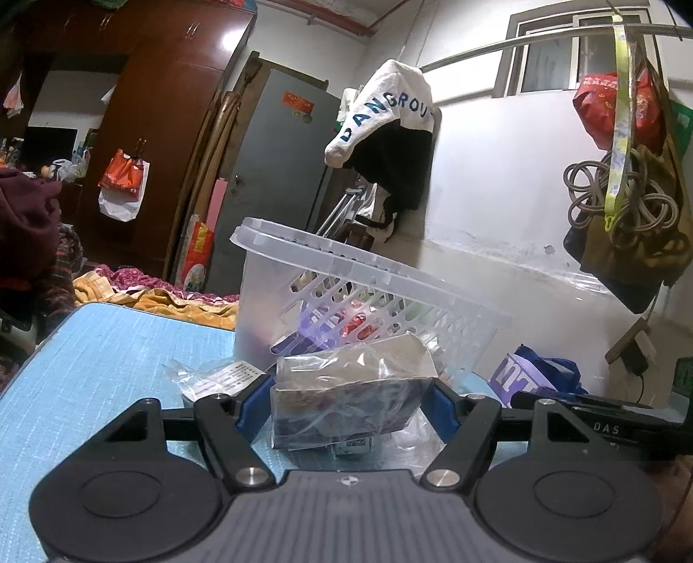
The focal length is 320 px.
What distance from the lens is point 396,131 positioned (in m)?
1.23

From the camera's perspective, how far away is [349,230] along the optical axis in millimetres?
1845

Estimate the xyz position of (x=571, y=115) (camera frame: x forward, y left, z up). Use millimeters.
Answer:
(722, -739, 631)

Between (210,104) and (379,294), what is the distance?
2.32 meters

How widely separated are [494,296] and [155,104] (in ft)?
7.71

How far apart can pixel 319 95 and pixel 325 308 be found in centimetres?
277.8

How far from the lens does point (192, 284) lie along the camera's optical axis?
2.32 meters

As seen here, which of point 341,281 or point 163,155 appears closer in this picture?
point 341,281

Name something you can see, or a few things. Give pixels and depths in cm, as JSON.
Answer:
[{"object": "black bar", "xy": [606, 425], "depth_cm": 15.8}, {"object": "white garment", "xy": [381, 117], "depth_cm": 108.7}]

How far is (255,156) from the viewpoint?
2329 mm

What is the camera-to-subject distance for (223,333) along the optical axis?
34.6 centimetres

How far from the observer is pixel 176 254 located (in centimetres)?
218.0

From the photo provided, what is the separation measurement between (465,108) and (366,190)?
685 mm

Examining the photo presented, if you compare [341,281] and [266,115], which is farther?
[266,115]

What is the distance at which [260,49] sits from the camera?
2.14 metres

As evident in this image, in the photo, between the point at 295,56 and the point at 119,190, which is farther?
the point at 295,56

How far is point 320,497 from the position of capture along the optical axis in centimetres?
5.5

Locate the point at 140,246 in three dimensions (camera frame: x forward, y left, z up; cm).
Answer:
(191.2, 144.2, 43.2)
